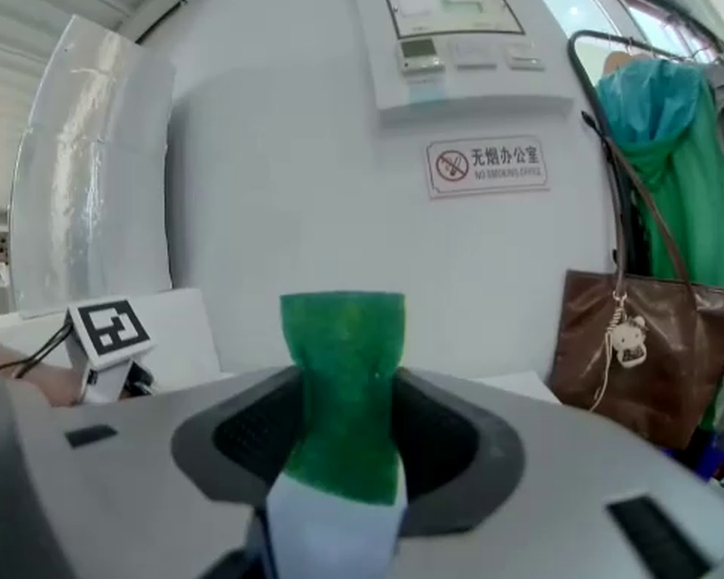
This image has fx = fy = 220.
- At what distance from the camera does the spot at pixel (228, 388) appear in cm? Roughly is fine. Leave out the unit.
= 8
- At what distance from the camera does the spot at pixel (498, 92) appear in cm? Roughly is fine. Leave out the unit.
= 30
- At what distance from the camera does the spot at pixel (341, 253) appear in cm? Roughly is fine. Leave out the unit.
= 46
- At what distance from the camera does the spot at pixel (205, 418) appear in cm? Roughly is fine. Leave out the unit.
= 5
